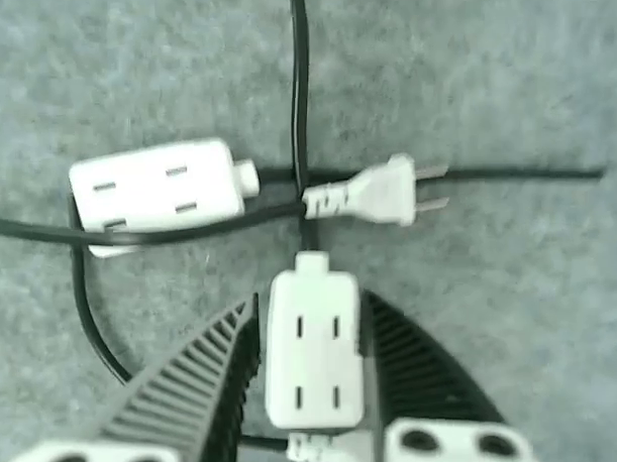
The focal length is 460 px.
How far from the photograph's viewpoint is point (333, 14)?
183 millimetres

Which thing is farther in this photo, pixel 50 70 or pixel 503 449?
pixel 50 70

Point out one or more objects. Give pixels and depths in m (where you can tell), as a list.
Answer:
- white two-prong plug (373, 192): 0.164 m
- white outlet socket (312, 353)

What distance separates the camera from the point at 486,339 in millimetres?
198

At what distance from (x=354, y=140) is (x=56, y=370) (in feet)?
0.477

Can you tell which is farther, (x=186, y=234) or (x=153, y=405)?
(x=186, y=234)

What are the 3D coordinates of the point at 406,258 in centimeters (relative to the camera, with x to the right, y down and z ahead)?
(4.0, 1.1, 18.9)

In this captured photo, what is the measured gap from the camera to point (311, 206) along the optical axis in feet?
0.531

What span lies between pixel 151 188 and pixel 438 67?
12.6 centimetres

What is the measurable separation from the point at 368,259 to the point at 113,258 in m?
0.098

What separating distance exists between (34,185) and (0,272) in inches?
1.35

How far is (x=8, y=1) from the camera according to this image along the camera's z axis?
0.165 metres

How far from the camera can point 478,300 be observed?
196mm

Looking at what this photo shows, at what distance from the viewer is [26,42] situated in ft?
0.546

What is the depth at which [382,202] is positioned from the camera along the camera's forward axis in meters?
0.165

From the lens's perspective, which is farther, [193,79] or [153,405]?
[193,79]

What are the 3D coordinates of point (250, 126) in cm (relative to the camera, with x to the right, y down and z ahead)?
(-2.3, -4.2, 18.1)

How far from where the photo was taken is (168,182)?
0.493ft
